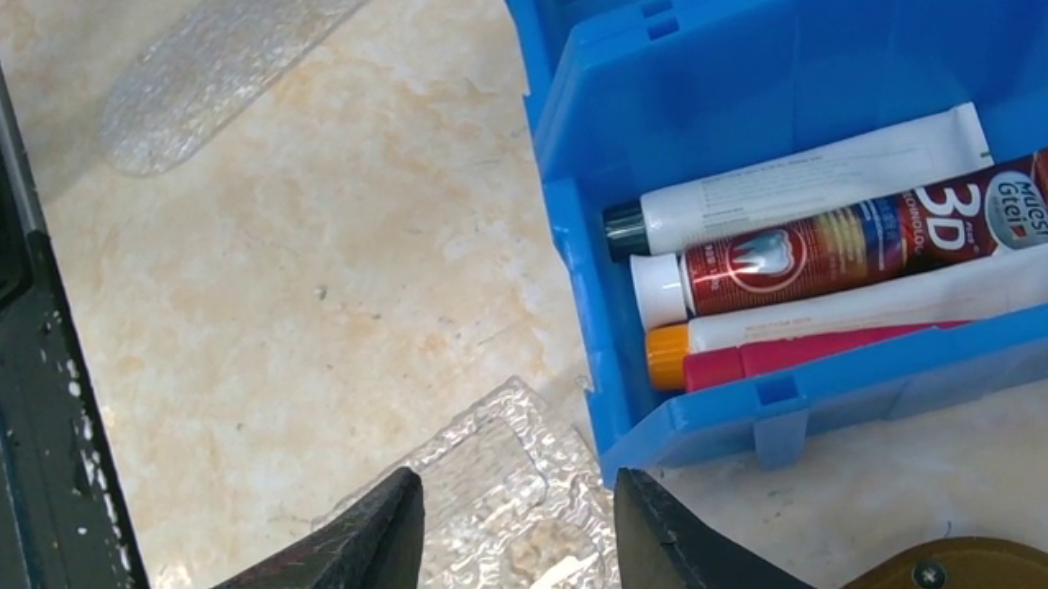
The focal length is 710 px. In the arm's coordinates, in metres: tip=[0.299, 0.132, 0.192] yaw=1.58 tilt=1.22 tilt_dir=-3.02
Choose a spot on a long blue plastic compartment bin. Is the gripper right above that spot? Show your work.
Long blue plastic compartment bin: at (691, 79)
Where the gripper would land: (642, 562)
Error right in the image ≈ 0.040 m
Error up in the image ≈ 0.173 m
Image right, in the arm's axes = (cos(yaw), sin(yaw)) = (cos(1.58), sin(1.58)) = (-0.009, 1.000)
Image up, in the arm's axes = (-sin(yaw), cos(yaw)) = (-1.000, -0.009)
Move = error right · image right + error up · image up = 0.040 · (-0.009, 1.000) + 0.173 · (-1.000, -0.009) = (-0.173, 0.038) m
Target = tip + move = (0.299, 0.132) + (-0.173, 0.038) = (0.126, 0.170) m
Length of the move = √((-0.173)² + 0.038²) = 0.177 m
Lined up (within 0.02 m)? 0.177 ≥ 0.02, so no
